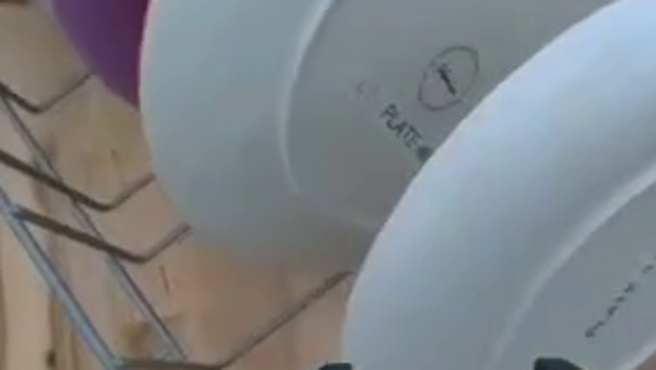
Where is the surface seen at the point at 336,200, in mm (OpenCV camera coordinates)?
(3, 6, 265)

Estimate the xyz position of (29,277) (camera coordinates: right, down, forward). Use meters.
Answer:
(-0.164, 0.052, 0.421)

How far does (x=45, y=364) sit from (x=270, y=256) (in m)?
0.192

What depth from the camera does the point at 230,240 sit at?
0.271 metres

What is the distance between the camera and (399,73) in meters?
0.244

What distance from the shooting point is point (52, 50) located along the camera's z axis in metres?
0.456

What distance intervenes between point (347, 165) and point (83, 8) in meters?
0.104

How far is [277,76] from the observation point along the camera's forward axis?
0.227 meters

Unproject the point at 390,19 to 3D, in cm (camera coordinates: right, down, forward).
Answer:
(1.9, -4.8, 23.2)

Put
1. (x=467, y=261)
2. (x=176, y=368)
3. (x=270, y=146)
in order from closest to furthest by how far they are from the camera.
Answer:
(x=467, y=261)
(x=270, y=146)
(x=176, y=368)

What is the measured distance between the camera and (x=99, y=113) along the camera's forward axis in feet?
1.450

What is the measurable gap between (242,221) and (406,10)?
89mm

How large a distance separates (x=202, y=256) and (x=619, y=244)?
248mm

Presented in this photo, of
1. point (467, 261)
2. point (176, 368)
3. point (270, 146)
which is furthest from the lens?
point (176, 368)

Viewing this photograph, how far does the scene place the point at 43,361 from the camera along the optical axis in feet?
1.337

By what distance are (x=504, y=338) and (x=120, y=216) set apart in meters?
0.268

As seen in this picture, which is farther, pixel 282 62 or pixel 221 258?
pixel 221 258

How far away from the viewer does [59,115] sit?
1.459 feet

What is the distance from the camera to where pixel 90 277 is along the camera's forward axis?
0.417 metres

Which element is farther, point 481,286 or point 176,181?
point 176,181

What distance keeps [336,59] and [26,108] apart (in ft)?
0.905

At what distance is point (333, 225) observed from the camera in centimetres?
27.4
